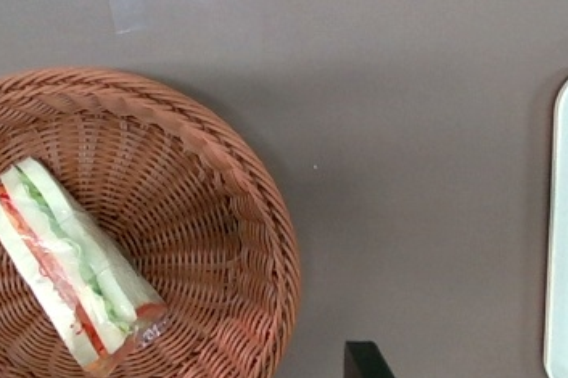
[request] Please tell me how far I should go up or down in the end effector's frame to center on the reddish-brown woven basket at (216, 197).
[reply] 4.6 cm down
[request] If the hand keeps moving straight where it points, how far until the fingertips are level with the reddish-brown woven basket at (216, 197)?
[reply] 28.0 cm
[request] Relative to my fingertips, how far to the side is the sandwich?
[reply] 6.7 cm left
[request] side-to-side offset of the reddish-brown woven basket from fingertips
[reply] 2.4 cm right
